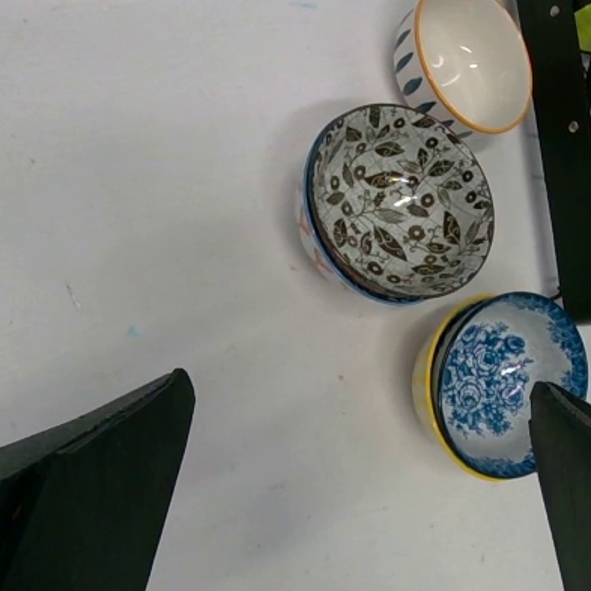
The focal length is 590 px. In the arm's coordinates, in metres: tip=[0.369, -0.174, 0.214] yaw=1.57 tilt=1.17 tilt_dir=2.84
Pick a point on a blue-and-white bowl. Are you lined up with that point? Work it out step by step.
Blue-and-white bowl: at (521, 340)
Spot straight below the gripper: (155, 413)
Gap right in the image: about 0.235 m
Gap up in the image: about 0.057 m
Image right, in the arm's axes = (cos(yaw), sin(yaw)) = (cos(1.57), sin(1.57)) = (0.001, 1.000)
Image up, in the arm's axes = (-sin(yaw), cos(yaw)) = (-1.000, 0.001)
Move = gap right * image right + gap up * image up = 0.235 * (0.001, 1.000) + 0.057 * (-1.000, 0.001) = (-0.057, 0.235) m
Target = tip + move = (0.369, -0.174) + (-0.057, 0.235) = (0.312, 0.061) m
Length of the move = sqrt((-0.057)^2 + 0.235^2) = 0.242 m
Lined up (within 0.02 m)? 0.242 >= 0.02, so no
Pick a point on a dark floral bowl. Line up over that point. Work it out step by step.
Dark floral bowl: at (403, 212)
Spot straight below the gripper: (155, 413)
Gap right in the image: about 0.138 m
Gap up in the image: about 0.133 m
Image right, in the arm's axes = (cos(yaw), sin(yaw)) = (cos(1.57), sin(1.57)) = (0.001, 1.000)
Image up, in the arm's axes = (-sin(yaw), cos(yaw)) = (-1.000, 0.001)
Move = gap right * image right + gap up * image up = 0.138 * (0.001, 1.000) + 0.133 * (-1.000, 0.001) = (-0.133, 0.138) m
Target = tip + move = (0.369, -0.174) + (-0.133, 0.138) = (0.236, -0.036) m
Length of the move = sqrt((-0.133)^2 + 0.138^2) = 0.192 m
Already lined up (within 0.02 m)? 0.192 >= 0.02, so no
